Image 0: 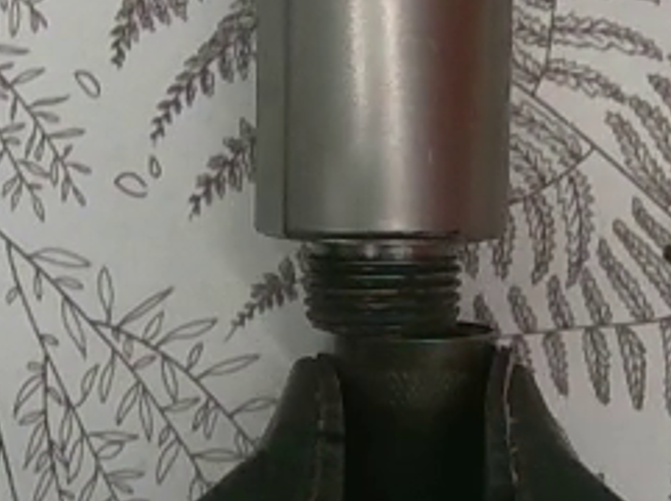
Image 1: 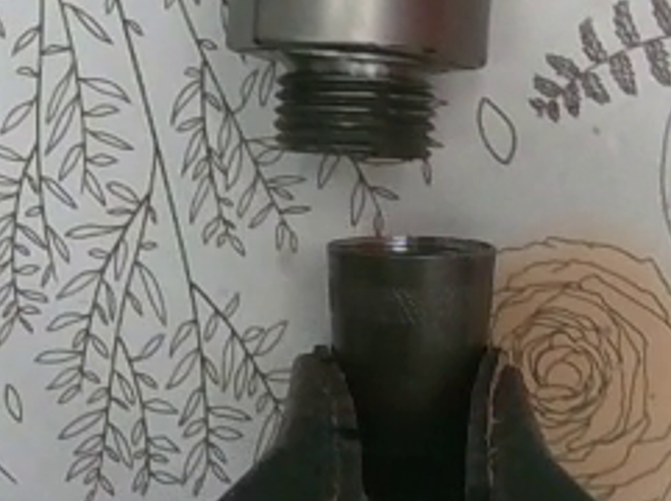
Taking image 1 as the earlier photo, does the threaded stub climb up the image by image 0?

No.

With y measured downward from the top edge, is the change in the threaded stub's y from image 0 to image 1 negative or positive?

Negative.

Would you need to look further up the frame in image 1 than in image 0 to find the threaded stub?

Yes.

